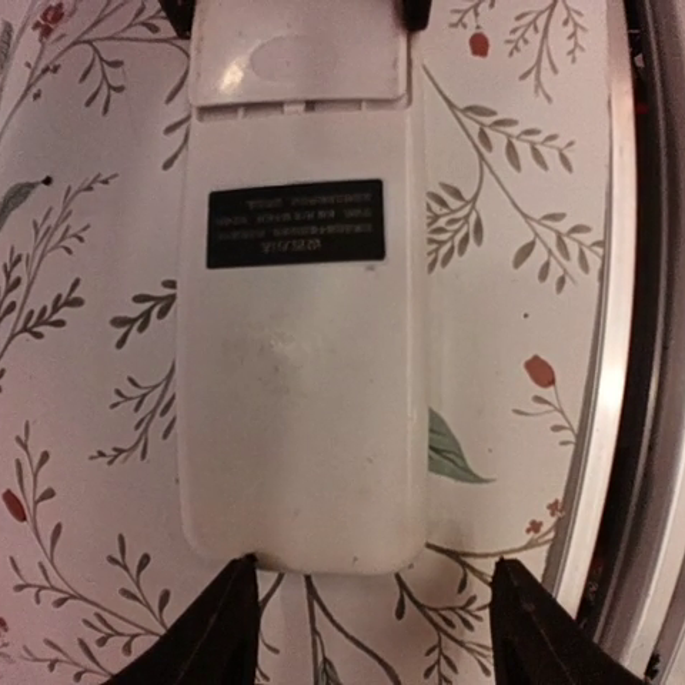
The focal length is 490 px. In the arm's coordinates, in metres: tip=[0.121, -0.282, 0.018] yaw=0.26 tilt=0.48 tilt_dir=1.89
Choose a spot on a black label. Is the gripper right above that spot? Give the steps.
Black label: pixel (303, 221)
Where the gripper would land: (375, 581)
Error right in the image ≈ -0.015 m
Error up in the image ≈ 0.074 m
Image right, in the arm's axes = (cos(yaw), sin(yaw)) = (cos(0.26), sin(0.26)) = (0.966, 0.257)
Image up, in the arm's axes = (-sin(yaw), cos(yaw)) = (-0.257, 0.966)
Move = error right * image right + error up * image up = -0.015 * (0.966, 0.257) + 0.074 * (-0.257, 0.966) = (-0.034, 0.068) m
Goal = tip + move = (0.121, -0.282) + (-0.034, 0.068) = (0.087, -0.214) m
Distance to move = sqrt((-0.034)^2 + 0.068^2) = 0.076 m
Lined up (within 0.02 m)? 0.076 >= 0.02, so no
